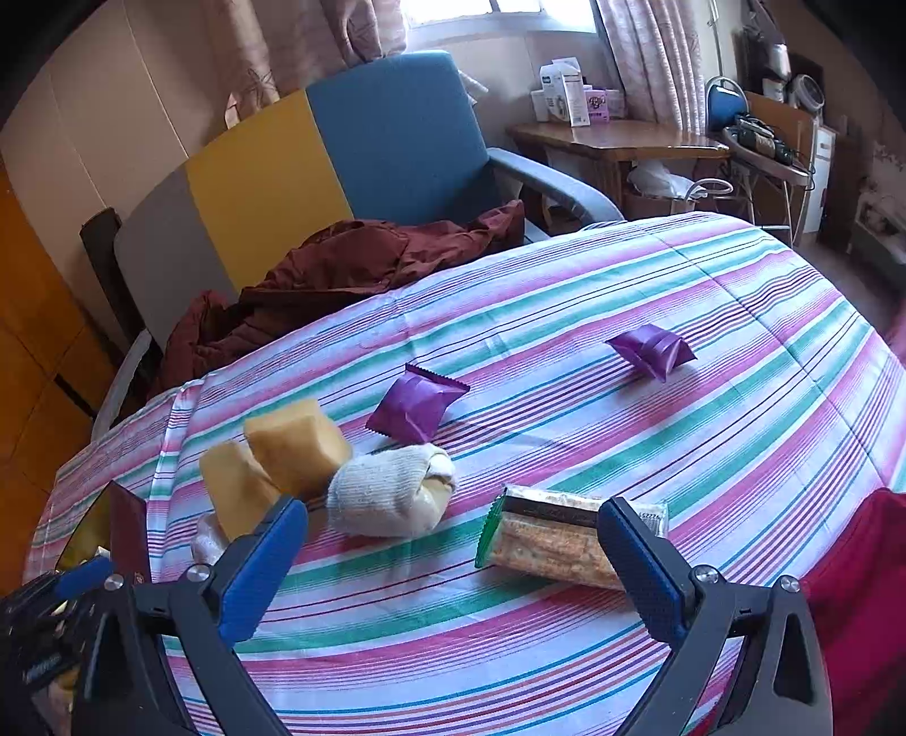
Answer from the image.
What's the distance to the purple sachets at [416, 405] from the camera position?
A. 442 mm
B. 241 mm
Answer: B
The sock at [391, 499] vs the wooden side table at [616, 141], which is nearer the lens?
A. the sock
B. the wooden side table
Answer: A
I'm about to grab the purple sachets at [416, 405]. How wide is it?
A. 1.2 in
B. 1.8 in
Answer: B
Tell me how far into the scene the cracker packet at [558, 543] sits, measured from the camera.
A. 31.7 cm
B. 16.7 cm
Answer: B
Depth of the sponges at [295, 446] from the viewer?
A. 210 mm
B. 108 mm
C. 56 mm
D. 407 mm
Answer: A
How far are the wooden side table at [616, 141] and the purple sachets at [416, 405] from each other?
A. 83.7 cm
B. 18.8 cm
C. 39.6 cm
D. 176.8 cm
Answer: A
